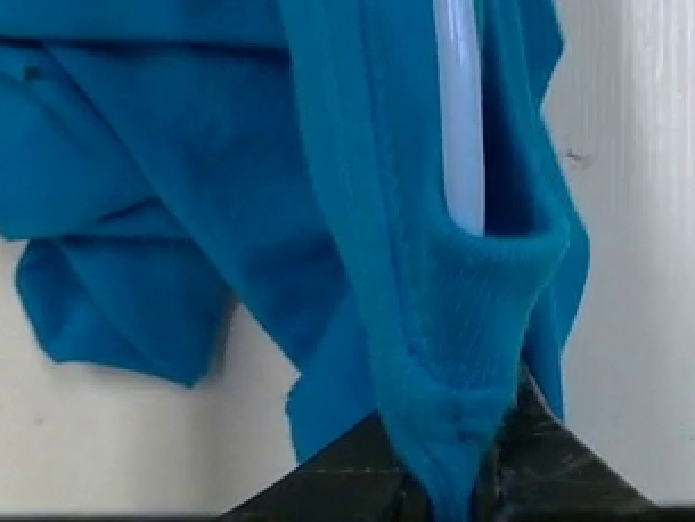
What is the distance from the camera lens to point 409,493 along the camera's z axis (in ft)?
0.28

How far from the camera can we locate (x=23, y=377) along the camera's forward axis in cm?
32.7

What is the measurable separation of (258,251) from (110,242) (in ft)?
0.19

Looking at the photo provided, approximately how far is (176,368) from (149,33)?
0.347 feet

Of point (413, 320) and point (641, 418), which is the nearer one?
point (413, 320)

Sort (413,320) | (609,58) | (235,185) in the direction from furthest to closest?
(609,58) > (235,185) > (413,320)

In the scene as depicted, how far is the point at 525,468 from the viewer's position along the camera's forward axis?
0.289ft

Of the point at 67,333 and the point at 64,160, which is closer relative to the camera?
the point at 64,160

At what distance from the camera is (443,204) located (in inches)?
3.87

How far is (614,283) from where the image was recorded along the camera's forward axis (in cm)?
28.1

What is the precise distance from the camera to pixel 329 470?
91 mm

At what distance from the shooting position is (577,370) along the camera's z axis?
282 mm

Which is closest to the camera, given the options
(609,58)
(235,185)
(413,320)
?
(413,320)

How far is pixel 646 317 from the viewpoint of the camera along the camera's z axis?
27.8 centimetres

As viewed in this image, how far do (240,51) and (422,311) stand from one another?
0.593ft

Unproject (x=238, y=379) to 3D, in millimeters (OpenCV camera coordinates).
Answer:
(-35, 40, 309)

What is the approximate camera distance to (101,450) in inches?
12.56

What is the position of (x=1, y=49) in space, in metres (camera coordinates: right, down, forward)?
(-0.100, -0.062, 0.283)

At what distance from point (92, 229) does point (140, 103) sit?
1.66 inches

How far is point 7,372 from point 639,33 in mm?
243

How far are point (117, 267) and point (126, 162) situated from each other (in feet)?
0.12

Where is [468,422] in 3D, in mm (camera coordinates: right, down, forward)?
(13, 17, 92)
